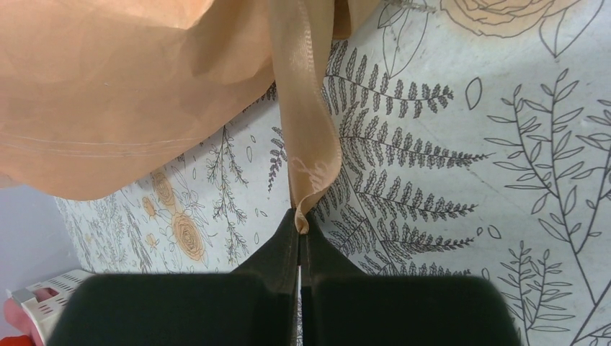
### What depth would a depth sensor at the camera report for the spot at pixel (23, 223)?
Options: 17.6 in | 63.6 in | 120.7 in | 33.5 in
17.6 in

### How far into the scene is the spot at pixel (198, 135), counting from the camera?
Options: 9.1 in | 5.6 in
5.6 in

### Please estimate how far the spot at pixel (23, 223) lies from the spot at pixel (445, 79).
Options: 23.0 in | 7.5 in | 13.1 in
23.0 in

### Where along the depth axis is the spot at pixel (563, 260), counting from the camera?
Options: 3.6 in | 2.5 in
3.6 in

### How far from the spot at pixel (326, 32) is the spot at pixel (563, 260)?
Options: 4.0 in | 0.9 in | 1.9 in | 0.4 in
4.0 in

### Give the 3D distance separating the spot at pixel (67, 144) and the spot at pixel (198, 135).
Options: 2.0 in | 1.1 in | 0.6 in
2.0 in

### Does the spot at pixel (67, 144) appear deeper in the image than the spot at pixel (326, 32)?
Options: Yes | No
Yes

